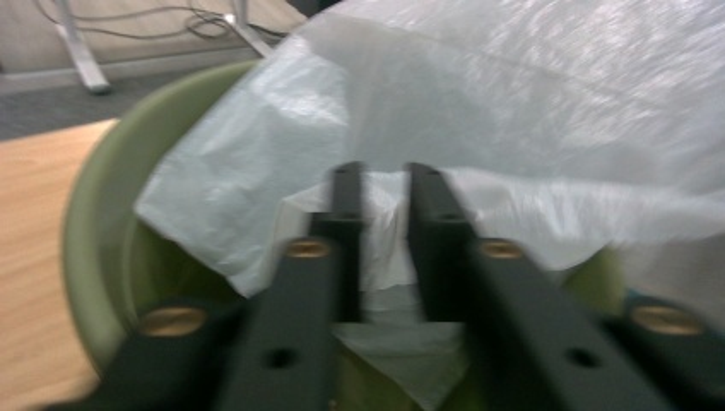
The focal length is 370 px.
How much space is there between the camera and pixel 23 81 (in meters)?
1.326

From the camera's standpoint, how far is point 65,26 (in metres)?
1.446

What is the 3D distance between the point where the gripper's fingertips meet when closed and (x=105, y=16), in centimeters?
224.8

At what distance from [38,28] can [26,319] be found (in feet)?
6.201

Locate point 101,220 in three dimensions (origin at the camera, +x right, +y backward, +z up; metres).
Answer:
(-0.090, -0.127, -0.005)

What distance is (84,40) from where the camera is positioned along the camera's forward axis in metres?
1.594

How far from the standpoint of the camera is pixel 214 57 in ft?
5.686

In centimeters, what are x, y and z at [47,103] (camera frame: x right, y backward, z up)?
(-111.4, -129.9, 36.0)

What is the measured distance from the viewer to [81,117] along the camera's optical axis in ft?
4.227

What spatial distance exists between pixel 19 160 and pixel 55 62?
4.803ft

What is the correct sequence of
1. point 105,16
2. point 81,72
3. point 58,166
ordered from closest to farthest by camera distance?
point 58,166 < point 81,72 < point 105,16

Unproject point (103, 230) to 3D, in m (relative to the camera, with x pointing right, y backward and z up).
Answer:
(-0.090, -0.128, -0.009)

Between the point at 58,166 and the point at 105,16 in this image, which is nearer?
the point at 58,166

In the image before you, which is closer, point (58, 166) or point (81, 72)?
point (58, 166)

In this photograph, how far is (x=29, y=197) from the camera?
1.108ft

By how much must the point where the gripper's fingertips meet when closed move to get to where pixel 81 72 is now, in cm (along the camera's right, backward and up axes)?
(-106.7, -128.1, 49.6)

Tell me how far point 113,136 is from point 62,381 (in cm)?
21.0

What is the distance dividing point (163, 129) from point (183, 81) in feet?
0.086

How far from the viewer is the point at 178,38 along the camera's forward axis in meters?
1.777

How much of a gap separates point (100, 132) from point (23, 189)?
98mm

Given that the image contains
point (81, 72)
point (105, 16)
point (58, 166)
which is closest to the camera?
point (58, 166)

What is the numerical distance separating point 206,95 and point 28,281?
0.782 ft

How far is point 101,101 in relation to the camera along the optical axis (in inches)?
53.79

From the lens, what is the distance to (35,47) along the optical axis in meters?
1.467
